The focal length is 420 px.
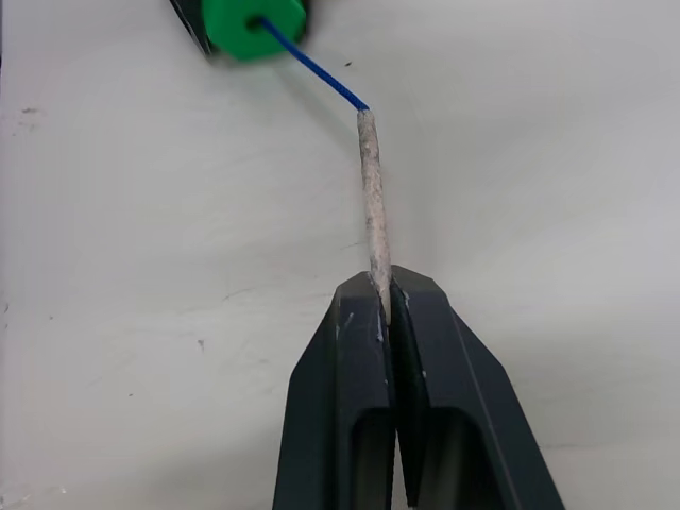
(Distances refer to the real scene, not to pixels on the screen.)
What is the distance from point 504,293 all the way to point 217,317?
7.2cm

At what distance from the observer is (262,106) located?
13.1cm

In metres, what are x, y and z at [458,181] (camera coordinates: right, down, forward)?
(0.033, -0.020, 0.117)

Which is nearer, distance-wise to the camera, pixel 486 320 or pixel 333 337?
pixel 333 337

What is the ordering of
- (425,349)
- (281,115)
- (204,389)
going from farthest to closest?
(281,115)
(204,389)
(425,349)

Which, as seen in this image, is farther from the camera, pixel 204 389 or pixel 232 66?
pixel 232 66

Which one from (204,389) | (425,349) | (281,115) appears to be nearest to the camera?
(425,349)

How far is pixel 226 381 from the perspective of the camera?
0.323ft

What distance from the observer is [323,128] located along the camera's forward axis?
0.127 m

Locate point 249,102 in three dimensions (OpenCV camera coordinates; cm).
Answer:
(-2.9, -4.8, 13.2)

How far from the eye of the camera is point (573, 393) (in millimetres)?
93

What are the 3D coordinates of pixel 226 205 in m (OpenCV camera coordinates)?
(-0.032, -0.013, 0.117)

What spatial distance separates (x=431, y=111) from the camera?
0.418ft

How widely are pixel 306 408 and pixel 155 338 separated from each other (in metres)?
0.057

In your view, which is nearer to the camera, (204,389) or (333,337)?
(333,337)

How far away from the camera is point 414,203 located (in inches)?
4.48

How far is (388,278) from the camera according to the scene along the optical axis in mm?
93

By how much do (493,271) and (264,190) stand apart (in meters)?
0.066

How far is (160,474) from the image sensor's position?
0.293 ft

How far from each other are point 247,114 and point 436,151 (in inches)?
2.33

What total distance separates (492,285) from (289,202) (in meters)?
0.058

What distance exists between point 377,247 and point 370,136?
30 millimetres

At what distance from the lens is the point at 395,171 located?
0.118m
